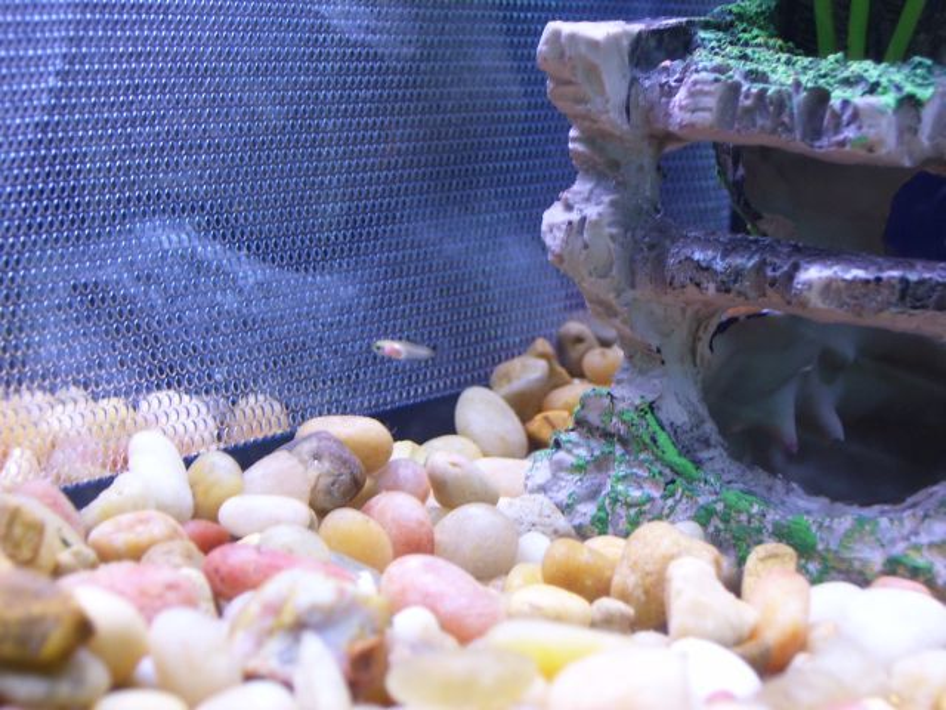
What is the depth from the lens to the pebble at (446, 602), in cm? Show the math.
Opposite edges: (386, 567), (499, 621)
True size across the line of sight ≈ 2.4 cm
Size in pixels = √((499 − 386)² + (621 − 567)²) = 125 px
Focal length ≈ 1910 px
Distance from the camera = focal length × true size / size in pixels = 1910 × 2.4 / 125 = 36.7 cm
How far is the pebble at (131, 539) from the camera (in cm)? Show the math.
Opposite edges: (94, 551), (173, 517)
True size across the line of sight ≈ 1.8 cm
Size in pixels = √((173 − 94)² + (551 − 517)²) = 86 px
Distance from the camera = focal length × true size / size in pixels = 1910 × 1.8 / 86 = 40.0 cm
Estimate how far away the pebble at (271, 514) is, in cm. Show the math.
Opposite edges: (218, 522), (312, 510)
True size across the line of sight ≈ 2.1 cm
Size in pixels = √((312 − 218)² + (522 − 510)²) = 95 px
Distance from the camera = focal length × true size / size in pixels = 1910 × 2.1 / 95 = 42.2 cm
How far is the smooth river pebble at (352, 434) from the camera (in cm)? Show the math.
Opposite edges: (304, 422), (386, 464)
True size across the line of sight ≈ 2.3 cm
Size in pixels = √((386 − 304)² + (464 − 422)²) = 92 px
Distance from the camera = focal length × true size / size in pixels = 1910 × 2.3 / 92 = 47.8 cm
